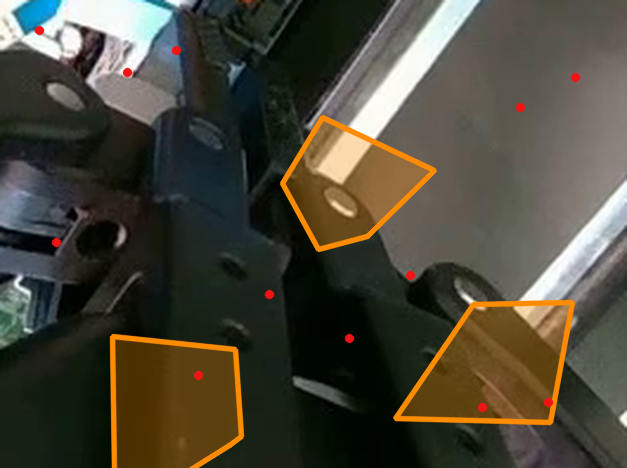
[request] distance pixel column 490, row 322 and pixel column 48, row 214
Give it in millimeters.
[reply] 56 millimetres
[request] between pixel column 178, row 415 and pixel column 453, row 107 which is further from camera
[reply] pixel column 453, row 107
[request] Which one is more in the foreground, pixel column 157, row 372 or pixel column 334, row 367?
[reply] pixel column 157, row 372
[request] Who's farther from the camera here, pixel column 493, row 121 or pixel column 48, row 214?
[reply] pixel column 493, row 121
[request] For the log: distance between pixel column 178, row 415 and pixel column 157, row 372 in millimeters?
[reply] 6 millimetres
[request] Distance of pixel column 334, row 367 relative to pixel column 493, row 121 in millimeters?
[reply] 160 millimetres
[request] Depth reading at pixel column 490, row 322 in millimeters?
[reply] 123 millimetres
